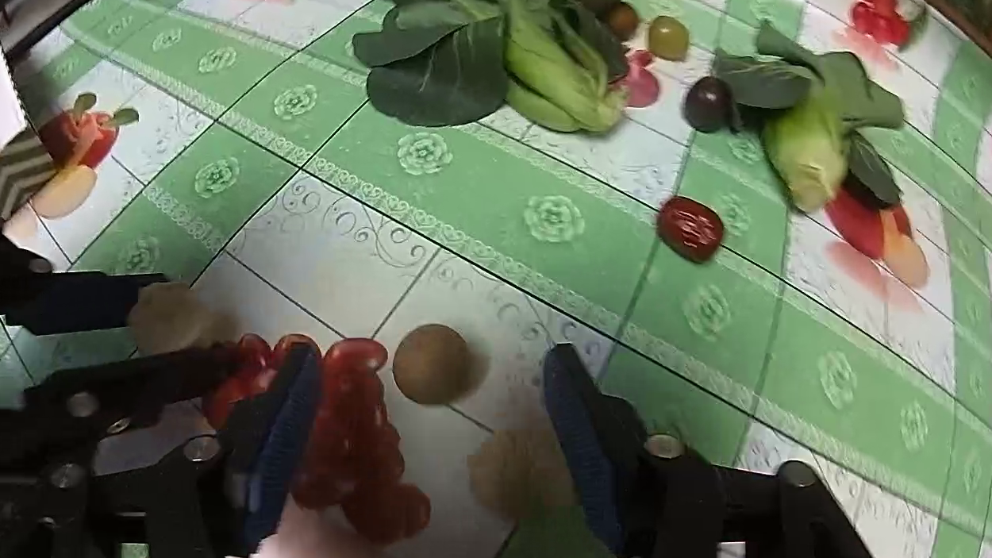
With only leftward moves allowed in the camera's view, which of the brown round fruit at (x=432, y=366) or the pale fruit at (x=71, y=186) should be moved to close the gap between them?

the brown round fruit

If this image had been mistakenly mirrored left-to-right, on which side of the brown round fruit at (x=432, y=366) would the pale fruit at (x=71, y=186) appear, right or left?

right

